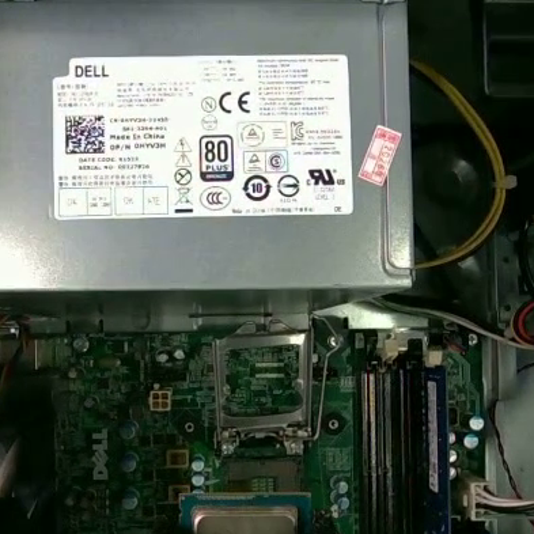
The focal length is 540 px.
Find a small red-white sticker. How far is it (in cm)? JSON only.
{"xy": [385, 140], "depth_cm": 14.1}
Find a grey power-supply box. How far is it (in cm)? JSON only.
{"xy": [170, 156], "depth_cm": 13.9}
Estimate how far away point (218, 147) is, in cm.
14.0
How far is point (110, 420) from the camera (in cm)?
27.9
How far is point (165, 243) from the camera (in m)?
0.139
